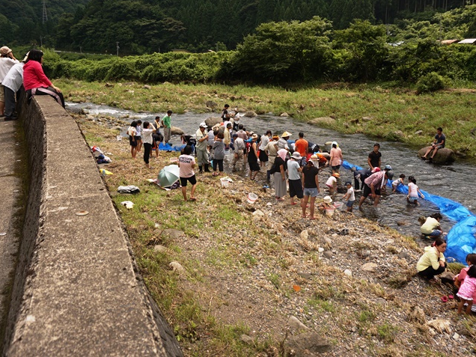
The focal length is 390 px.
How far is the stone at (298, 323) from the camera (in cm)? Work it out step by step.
Endpoints: (290, 316), (306, 330)
Physical size ≈ 29.5 cm
Size in pixels = √((306 − 290)² + (330 − 316)²) = 21 px
Depth = focal length × physical size ÷ size in pixels = 390 × 29.5 ÷ 21 = 547.9 cm
